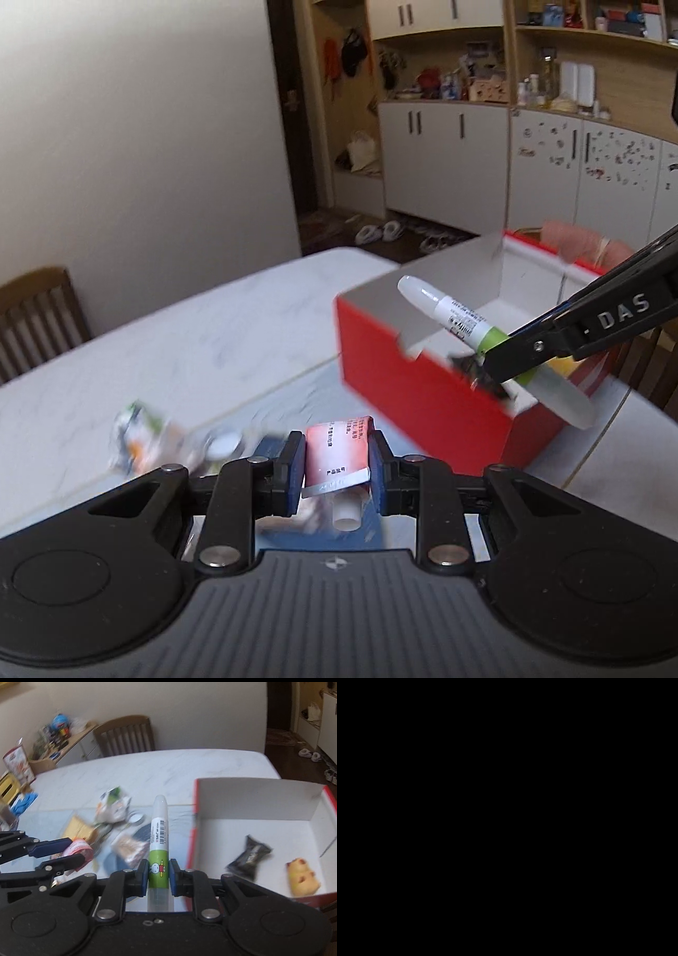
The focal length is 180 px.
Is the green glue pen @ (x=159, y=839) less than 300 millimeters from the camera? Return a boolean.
true
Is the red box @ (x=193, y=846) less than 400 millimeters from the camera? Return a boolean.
true
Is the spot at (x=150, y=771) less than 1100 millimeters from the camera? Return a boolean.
true
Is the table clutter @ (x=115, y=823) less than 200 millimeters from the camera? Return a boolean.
false
